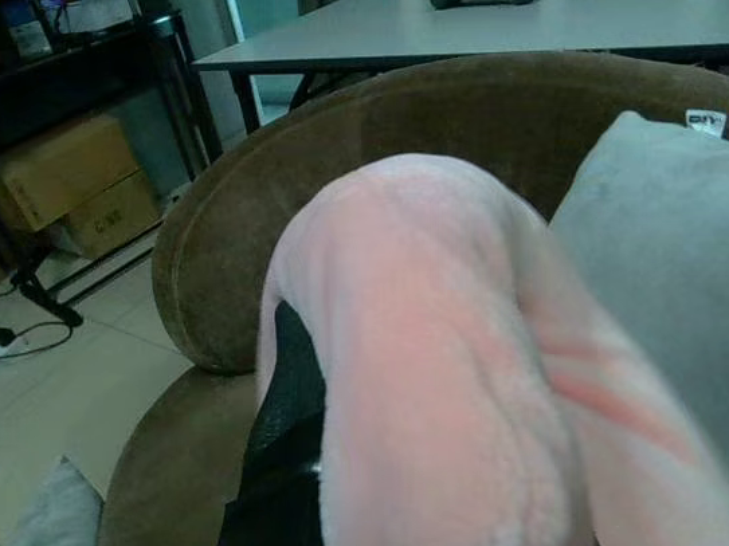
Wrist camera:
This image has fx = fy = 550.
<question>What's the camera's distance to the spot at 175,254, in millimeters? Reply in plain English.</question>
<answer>713 mm.</answer>
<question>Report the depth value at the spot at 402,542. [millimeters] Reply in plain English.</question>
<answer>Looks like 94 mm.</answer>
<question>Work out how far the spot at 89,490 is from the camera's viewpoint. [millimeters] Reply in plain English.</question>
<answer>Somewhere near 710 mm.</answer>
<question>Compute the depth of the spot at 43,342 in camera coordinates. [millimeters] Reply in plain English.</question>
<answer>The camera is 1551 mm from the spot at 43,342.</answer>
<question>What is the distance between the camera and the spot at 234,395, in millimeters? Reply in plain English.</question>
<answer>It's about 743 mm away.</answer>
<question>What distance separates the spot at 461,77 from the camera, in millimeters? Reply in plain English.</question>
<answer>667 mm or so.</answer>
